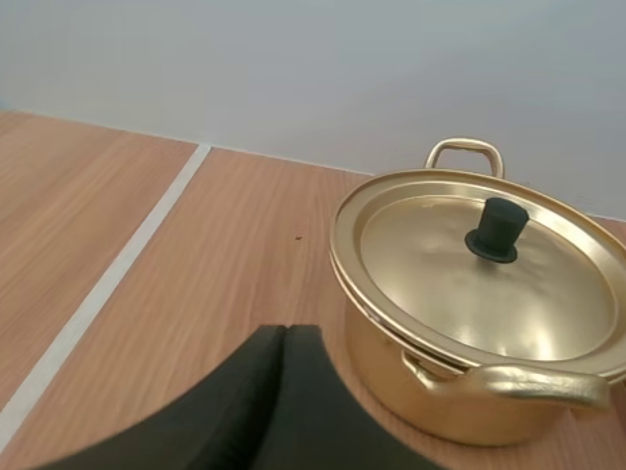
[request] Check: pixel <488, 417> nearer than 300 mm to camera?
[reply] Yes.
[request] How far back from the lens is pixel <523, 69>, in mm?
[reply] 403 mm.
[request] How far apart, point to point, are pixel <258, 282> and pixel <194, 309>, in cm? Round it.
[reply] 5 cm.
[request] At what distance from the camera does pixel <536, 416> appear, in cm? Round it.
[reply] 23 cm.
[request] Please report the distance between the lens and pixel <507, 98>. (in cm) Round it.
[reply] 42 cm.
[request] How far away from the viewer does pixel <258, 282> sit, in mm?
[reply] 343 mm.
